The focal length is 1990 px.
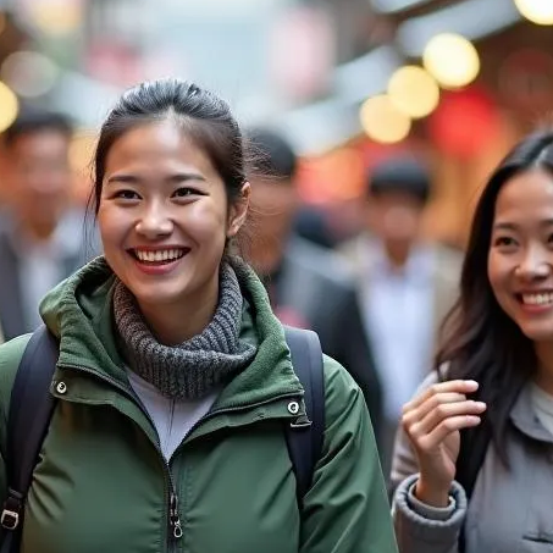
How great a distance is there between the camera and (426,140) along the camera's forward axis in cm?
2761

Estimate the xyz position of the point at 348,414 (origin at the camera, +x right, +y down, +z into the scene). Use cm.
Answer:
(12, 22, 325)

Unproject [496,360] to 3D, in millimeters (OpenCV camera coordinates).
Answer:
(420, 162, 3842)

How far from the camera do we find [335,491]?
3.18 m

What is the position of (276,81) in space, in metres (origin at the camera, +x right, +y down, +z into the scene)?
(-0.01, -6.19, 63.93)

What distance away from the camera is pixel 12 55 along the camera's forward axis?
21879 millimetres

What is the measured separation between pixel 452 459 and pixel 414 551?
179 millimetres

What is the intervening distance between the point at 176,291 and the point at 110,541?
41 centimetres

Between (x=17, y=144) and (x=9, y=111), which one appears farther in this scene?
(x=9, y=111)

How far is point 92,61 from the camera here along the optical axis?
46.4m

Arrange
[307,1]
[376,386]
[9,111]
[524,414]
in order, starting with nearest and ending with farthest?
[524,414] → [376,386] → [9,111] → [307,1]

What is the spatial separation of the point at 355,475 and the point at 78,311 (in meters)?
0.52

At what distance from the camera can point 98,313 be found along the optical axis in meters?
3.27

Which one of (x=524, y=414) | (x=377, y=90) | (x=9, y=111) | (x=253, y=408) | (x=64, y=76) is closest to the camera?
(x=253, y=408)

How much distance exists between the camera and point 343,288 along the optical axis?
22.9 ft

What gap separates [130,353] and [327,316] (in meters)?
3.71

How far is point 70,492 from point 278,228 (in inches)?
145

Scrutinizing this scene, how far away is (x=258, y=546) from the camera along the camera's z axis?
307cm

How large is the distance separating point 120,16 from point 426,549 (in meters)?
57.2

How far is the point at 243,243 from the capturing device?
138 inches

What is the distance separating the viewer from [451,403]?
352 centimetres

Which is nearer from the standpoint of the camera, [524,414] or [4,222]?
[524,414]

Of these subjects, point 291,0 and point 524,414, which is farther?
point 291,0
